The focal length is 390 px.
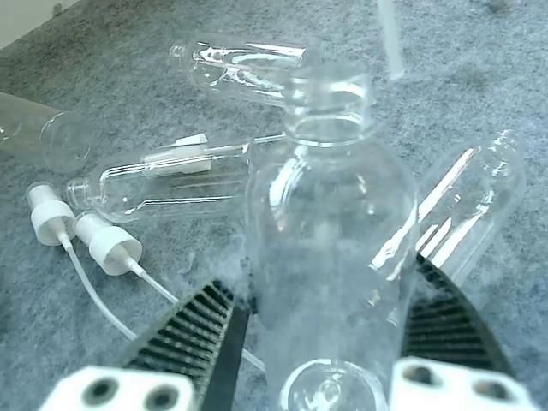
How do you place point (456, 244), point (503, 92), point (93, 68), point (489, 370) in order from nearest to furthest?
point (489, 370), point (456, 244), point (503, 92), point (93, 68)

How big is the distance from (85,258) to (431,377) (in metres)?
0.205

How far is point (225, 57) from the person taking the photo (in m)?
0.267

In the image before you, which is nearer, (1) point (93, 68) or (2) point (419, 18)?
(2) point (419, 18)

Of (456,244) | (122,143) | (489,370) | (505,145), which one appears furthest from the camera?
(122,143)

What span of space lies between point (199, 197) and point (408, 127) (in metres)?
0.136

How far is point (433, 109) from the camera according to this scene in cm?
24.3

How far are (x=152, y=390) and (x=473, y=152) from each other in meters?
0.209

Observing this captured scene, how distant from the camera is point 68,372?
187mm

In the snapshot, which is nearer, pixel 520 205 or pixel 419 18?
pixel 520 205

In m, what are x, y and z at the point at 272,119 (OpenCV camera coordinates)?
(0.000, -0.058, 0.262)

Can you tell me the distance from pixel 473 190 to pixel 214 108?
17.7 cm

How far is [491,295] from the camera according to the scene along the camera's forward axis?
173 mm

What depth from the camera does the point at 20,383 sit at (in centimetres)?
18.8

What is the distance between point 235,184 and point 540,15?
0.828 feet

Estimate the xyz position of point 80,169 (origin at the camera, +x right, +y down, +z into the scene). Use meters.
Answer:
(-0.133, -0.024, 0.267)

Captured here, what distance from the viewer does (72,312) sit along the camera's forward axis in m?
0.205

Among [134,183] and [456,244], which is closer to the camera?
[456,244]

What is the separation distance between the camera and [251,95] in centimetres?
27.9

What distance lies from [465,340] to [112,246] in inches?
6.81

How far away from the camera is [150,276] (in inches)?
8.28

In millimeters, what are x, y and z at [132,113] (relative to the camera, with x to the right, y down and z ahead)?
(-106, -68, 292)

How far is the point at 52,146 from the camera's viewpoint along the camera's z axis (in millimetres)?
250
